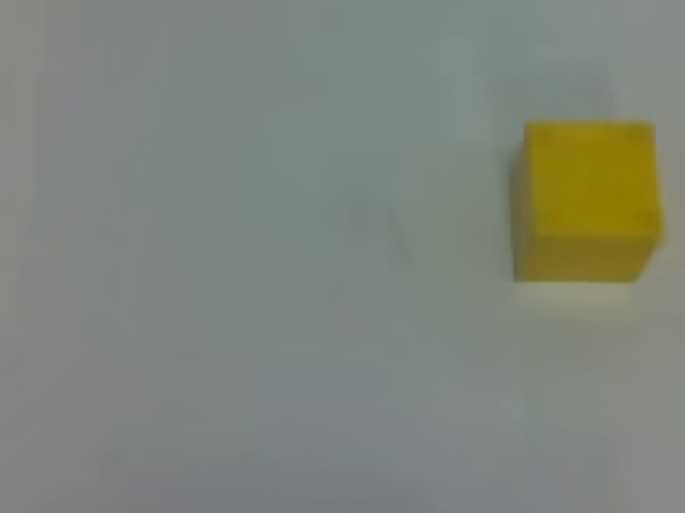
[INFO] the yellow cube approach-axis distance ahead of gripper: 23.6 cm.
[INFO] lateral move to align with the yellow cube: Right by 5.3 cm.
